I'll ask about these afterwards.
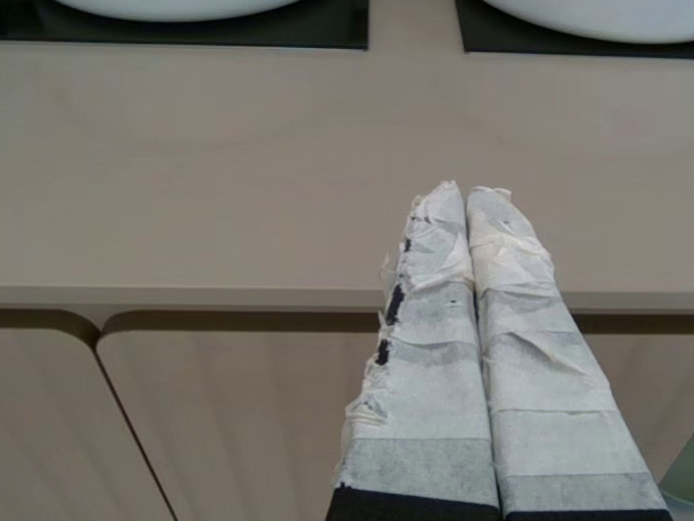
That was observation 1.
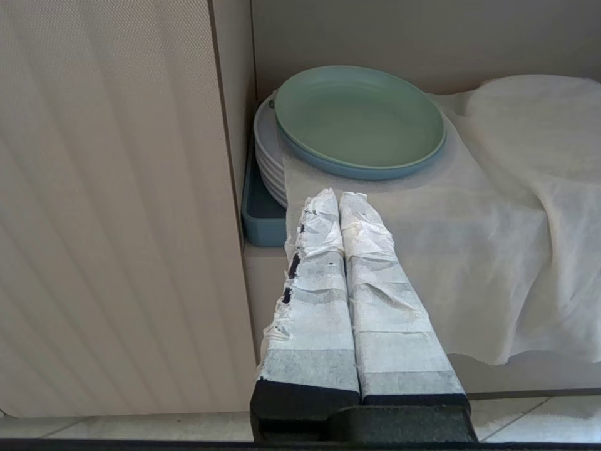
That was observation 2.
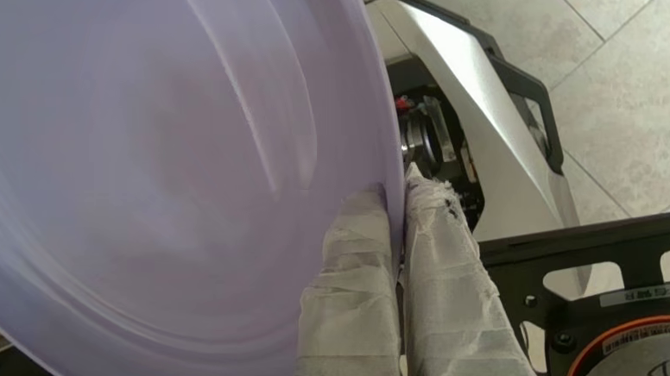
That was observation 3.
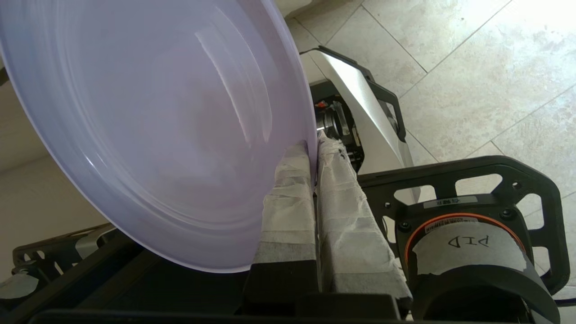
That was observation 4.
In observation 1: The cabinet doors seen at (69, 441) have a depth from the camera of 48.6 centimetres.
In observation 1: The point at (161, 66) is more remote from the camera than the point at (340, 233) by 13.5 centimetres.
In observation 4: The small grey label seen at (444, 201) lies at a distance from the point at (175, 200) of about 22.9 centimetres.
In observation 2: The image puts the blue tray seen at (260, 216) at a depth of 40.4 centimetres.
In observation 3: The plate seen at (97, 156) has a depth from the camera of 21.7 centimetres.
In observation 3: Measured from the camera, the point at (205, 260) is 21.6 centimetres away.
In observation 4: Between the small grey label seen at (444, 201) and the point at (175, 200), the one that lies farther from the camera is the small grey label seen at (444, 201).
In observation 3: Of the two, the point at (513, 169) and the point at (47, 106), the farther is the point at (513, 169).
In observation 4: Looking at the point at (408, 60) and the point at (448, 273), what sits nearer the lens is the point at (448, 273).
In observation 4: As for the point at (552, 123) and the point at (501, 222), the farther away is the point at (552, 123).
